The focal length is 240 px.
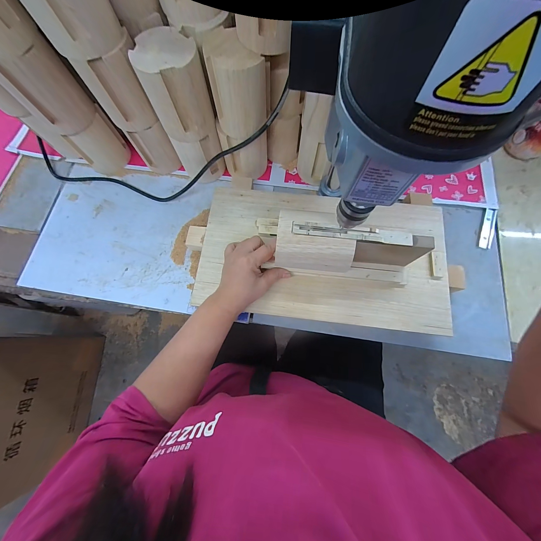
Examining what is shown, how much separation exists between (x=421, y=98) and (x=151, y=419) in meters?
0.328

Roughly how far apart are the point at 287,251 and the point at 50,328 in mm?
1285

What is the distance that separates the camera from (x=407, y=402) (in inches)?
37.45

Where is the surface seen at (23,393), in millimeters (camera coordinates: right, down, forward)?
(-736, 368, 714)

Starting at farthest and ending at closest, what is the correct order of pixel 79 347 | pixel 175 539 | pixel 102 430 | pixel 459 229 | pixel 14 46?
1. pixel 79 347
2. pixel 459 229
3. pixel 14 46
4. pixel 102 430
5. pixel 175 539

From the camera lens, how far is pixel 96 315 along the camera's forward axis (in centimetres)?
107.9

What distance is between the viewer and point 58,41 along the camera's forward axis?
27.2cm

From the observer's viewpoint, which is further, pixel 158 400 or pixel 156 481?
pixel 158 400

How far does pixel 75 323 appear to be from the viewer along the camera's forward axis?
107.3 centimetres

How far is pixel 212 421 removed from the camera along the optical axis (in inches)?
8.08

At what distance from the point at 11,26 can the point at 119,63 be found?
11.1 cm

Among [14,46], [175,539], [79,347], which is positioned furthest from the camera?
[79,347]

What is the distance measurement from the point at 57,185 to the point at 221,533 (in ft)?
1.972

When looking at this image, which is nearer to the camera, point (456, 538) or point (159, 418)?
point (456, 538)

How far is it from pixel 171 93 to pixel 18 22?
0.582 feet

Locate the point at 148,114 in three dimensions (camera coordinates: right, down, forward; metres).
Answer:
(-0.182, -0.232, 0.357)

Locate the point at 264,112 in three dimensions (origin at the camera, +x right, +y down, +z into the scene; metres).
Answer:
(-0.008, -0.226, 0.343)

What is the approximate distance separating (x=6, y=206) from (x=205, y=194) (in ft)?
1.234

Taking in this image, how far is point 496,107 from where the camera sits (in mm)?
96

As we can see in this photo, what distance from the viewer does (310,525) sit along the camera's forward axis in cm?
13.1

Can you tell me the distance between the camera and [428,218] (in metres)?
0.399

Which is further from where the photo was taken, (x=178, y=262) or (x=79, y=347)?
(x=79, y=347)

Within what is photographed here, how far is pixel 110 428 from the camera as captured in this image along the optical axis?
23.3 cm
